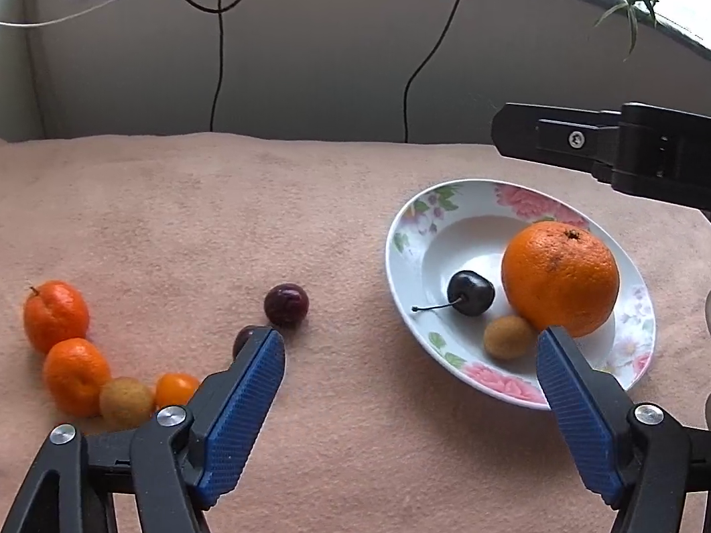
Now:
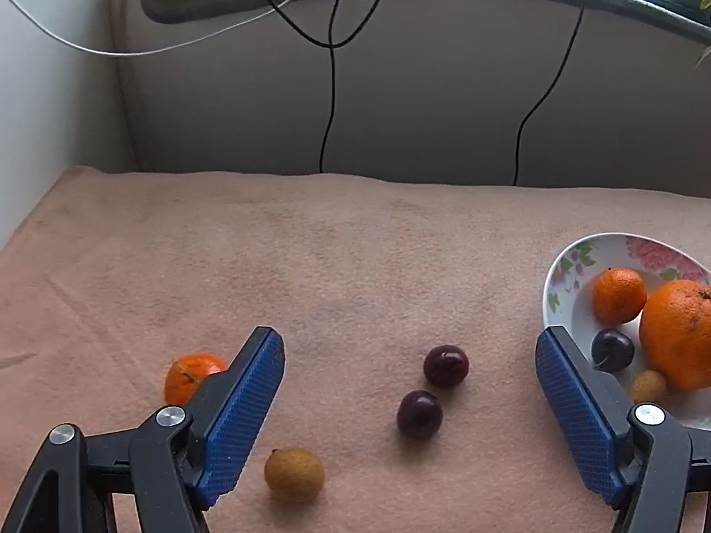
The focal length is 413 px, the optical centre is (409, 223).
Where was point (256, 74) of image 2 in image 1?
[150, 42]
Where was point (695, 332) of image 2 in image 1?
[556, 271]
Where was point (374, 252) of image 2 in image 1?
[235, 201]
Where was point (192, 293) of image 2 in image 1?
[67, 243]
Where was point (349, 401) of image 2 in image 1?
[192, 338]
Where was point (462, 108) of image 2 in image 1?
[347, 71]
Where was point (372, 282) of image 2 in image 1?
[228, 228]
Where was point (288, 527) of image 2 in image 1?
hidden
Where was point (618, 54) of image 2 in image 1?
[512, 17]
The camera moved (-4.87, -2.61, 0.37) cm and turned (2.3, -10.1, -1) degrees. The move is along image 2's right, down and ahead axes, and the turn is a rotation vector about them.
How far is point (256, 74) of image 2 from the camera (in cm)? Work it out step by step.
Match in image 1: (150, 42)
Lens distortion: too large to triangulate
Depth ≈ 41.0 cm
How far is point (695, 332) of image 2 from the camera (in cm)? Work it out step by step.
Match in image 1: (556, 271)
Lens distortion: too large to triangulate
Depth ≈ 18.5 cm
